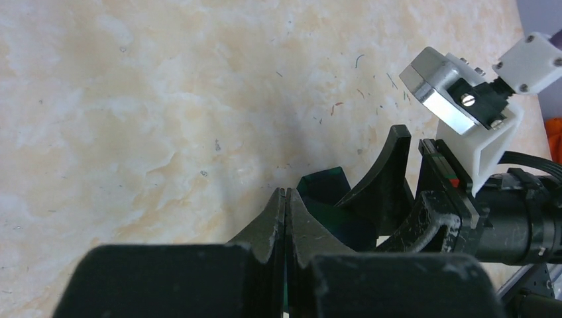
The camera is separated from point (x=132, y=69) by 21.1 centimetres.
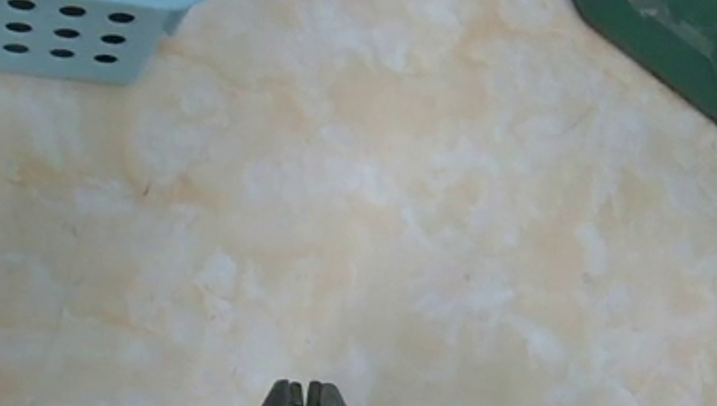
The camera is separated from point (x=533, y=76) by 39.9 centimetres.
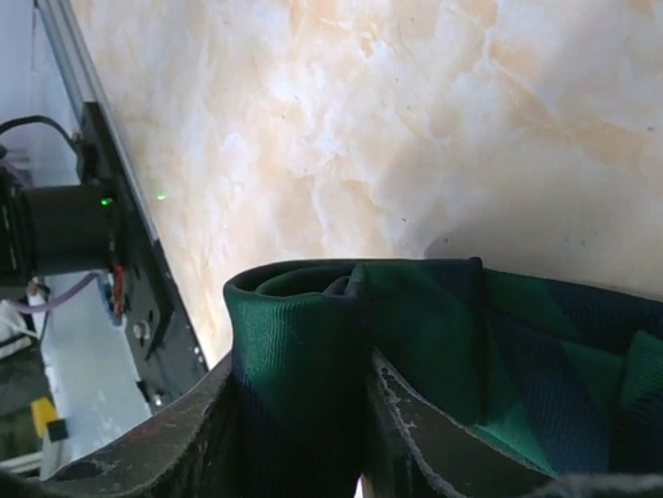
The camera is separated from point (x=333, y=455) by 11.9 centimetres.
